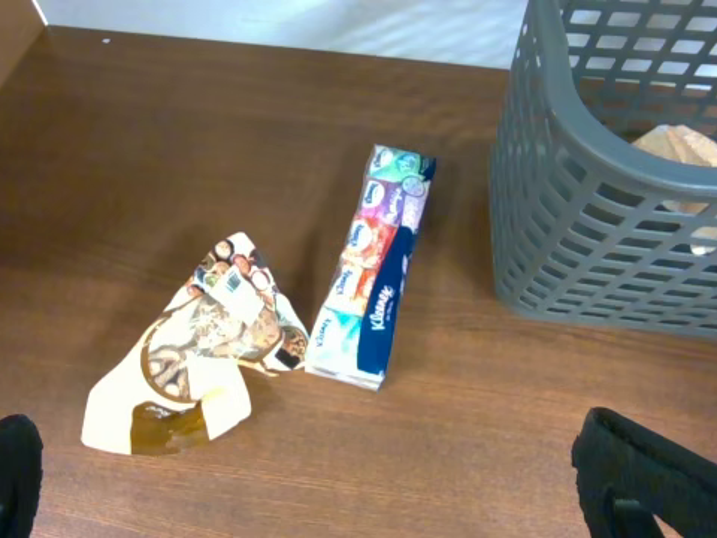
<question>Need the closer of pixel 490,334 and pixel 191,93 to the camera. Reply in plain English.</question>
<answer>Pixel 490,334, it seems.</answer>
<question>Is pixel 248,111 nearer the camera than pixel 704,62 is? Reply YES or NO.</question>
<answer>NO</answer>
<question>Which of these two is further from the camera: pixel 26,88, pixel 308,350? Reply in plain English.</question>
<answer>Pixel 26,88 sits farther back.</answer>
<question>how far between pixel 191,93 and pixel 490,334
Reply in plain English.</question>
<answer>Approximately 503 mm.</answer>
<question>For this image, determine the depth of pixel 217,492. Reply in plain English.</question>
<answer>Around 421 mm.</answer>
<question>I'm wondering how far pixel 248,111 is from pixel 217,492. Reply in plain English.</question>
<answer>The distance is about 470 mm.</answer>
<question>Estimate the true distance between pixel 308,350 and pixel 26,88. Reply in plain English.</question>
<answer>Around 575 mm, point to point.</answer>
